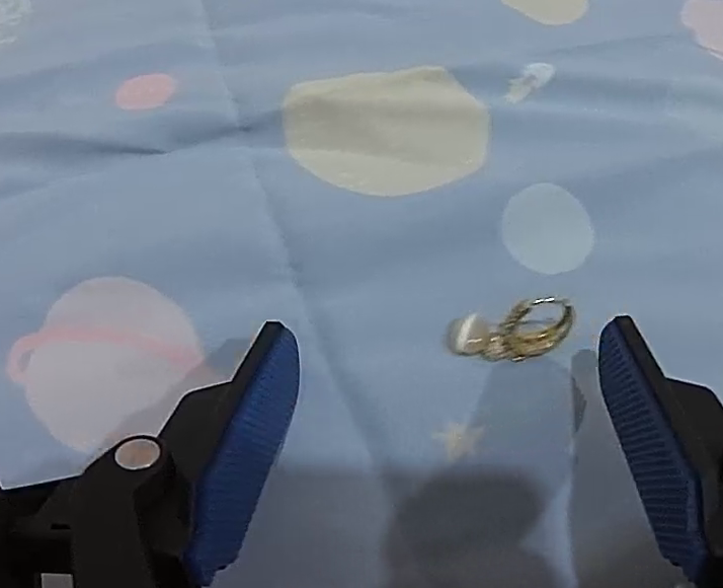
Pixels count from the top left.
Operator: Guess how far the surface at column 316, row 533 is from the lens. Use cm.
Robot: 11.4 centimetres
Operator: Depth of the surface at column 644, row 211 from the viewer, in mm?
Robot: 152 millimetres
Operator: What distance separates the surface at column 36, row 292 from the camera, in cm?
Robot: 13.5 centimetres
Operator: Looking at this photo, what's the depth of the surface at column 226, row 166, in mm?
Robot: 155 millimetres
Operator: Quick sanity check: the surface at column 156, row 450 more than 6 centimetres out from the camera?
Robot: Yes
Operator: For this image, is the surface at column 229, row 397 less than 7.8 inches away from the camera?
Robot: Yes
